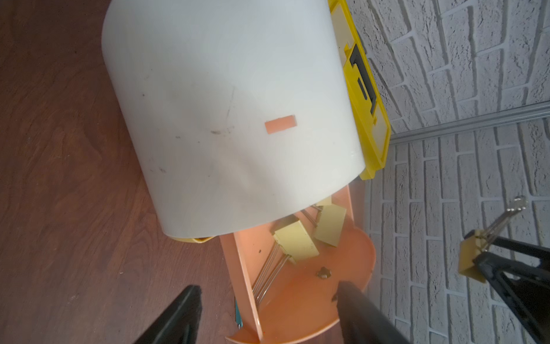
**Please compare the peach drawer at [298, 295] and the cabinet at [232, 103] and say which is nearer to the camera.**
cabinet

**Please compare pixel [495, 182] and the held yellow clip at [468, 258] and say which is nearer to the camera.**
held yellow clip at [468, 258]

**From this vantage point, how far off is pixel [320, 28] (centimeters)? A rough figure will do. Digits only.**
16

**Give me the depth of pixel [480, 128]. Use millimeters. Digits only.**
659

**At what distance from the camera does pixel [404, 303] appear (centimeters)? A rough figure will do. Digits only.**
66

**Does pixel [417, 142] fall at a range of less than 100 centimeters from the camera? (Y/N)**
Y.

